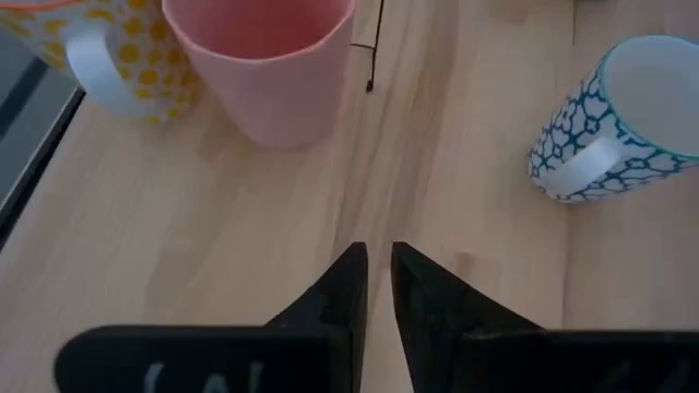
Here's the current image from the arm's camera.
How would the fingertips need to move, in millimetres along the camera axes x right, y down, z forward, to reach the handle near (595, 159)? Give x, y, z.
(129, -42, 91)
